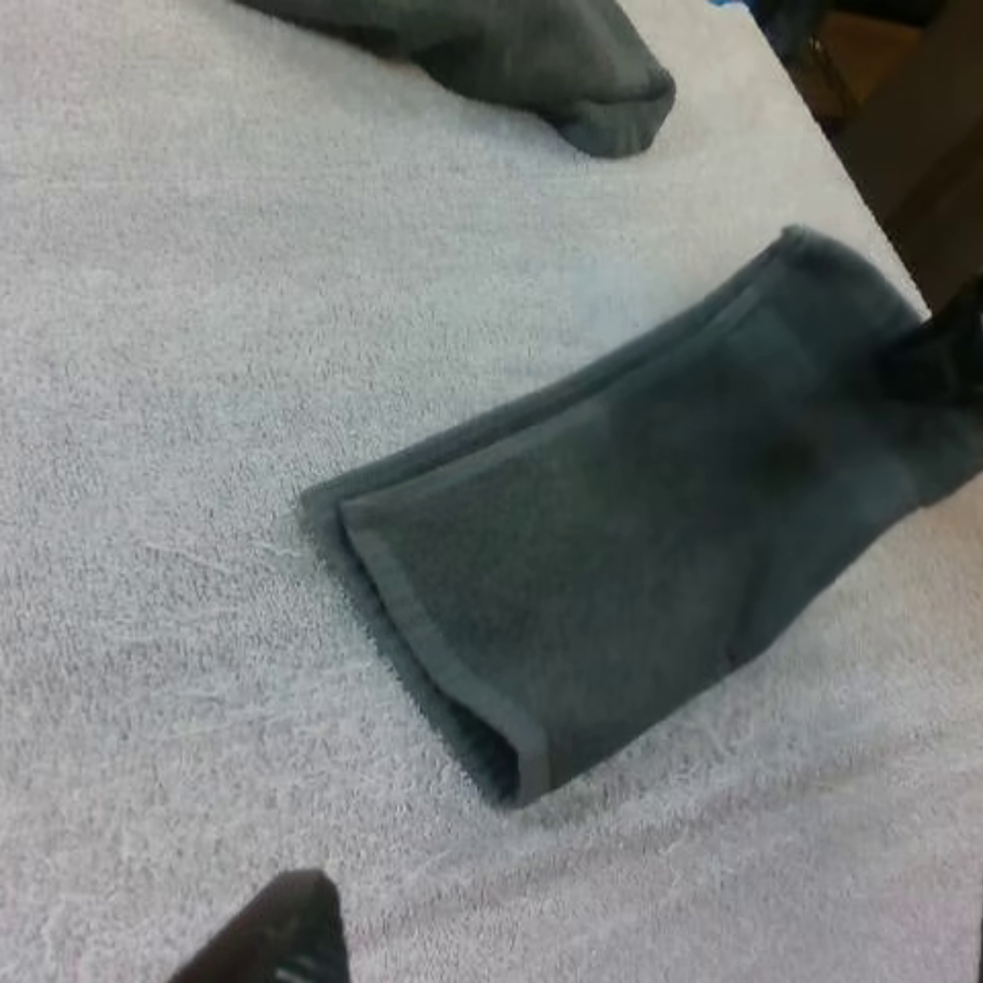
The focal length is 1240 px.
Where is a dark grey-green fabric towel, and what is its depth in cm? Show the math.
Position in the image: (570, 562)
Endpoints: (584, 370), (759, 652)
Size in pixels = sqrt((759 - 584)**2 + (652 - 370)**2) = 332 px
Actual size ~ 12.7 cm
Distance from the camera = focal length * actual size / size in pixels = 1240 * 12.7 / 332 = 47.4 cm
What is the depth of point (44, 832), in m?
0.322
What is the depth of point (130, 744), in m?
0.342
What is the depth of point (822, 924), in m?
0.436
